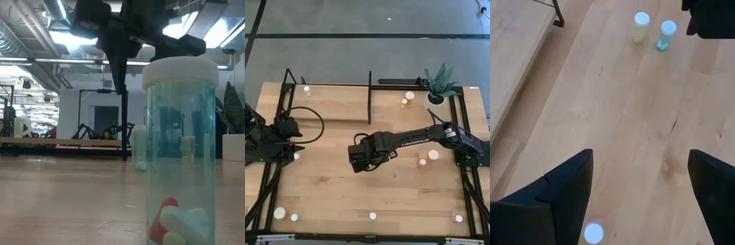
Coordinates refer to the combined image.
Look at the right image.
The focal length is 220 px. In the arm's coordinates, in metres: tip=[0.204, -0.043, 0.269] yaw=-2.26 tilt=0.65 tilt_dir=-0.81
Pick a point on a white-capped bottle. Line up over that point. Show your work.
White-capped bottle: at (594, 233)
Where the gripper would land: (610, 183)
Gap right in the picture: about -0.025 m
Gap up in the picture: about -0.069 m
Picture right, in the arm's axes = (cos(yaw), sin(yaw)) = (cos(-2.26), sin(-2.26)) = (-0.636, -0.772)
Picture up, in the arm's axes = (-sin(yaw), cos(yaw)) = (0.772, -0.636)
Move = gap right * picture right + gap up * picture up = -0.025 * (-0.636, -0.772) + (-0.069) * (0.772, -0.636) = (-0.037, 0.063) m
New position = tip + move = (0.204, -0.043) + (-0.037, 0.063) = (0.167, 0.020) m
Length of the move = sqrt((-0.037)^2 + 0.063^2) = 0.073 m
Lined up to begin with (within 0.02 m)? 0.073 >= 0.02, so no
